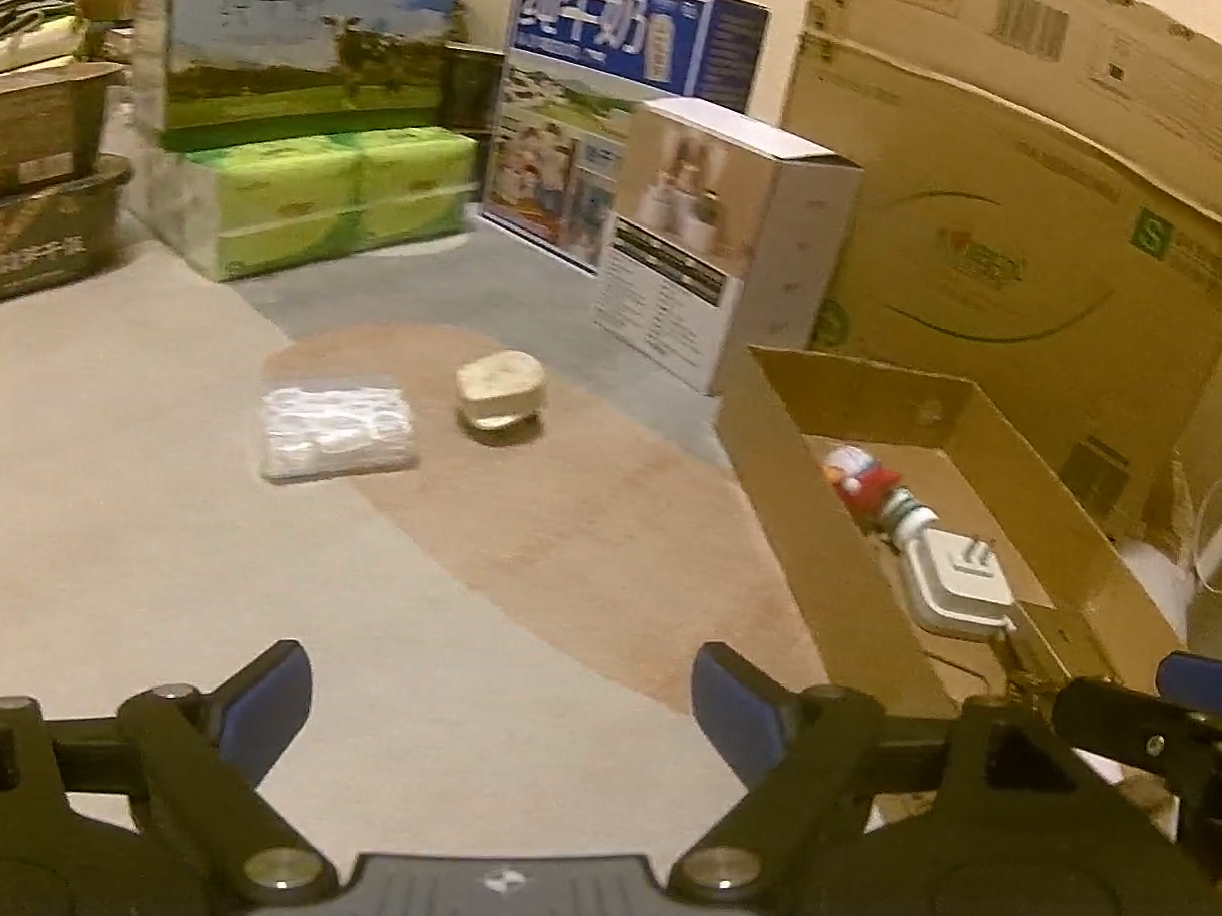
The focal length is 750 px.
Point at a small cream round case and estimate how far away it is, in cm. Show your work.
Pixel: (501, 389)
Endpoints: (458, 403), (545, 377)
Apparent size = sqrt((545 - 458)^2 + (403 - 377)^2) = 91 px
True size ≈ 5.2 cm
Depth = focal length * true size / apparent size = 750 * 5.2 / 91 = 42.9 cm
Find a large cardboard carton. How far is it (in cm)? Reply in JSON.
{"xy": [1026, 168], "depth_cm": 39.7}
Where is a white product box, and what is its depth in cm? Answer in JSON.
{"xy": [725, 239], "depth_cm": 46.5}
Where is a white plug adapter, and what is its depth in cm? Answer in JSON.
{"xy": [960, 584], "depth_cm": 34.9}
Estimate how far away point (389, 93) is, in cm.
61.1
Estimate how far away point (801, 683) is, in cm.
32.2
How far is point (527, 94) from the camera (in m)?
0.641
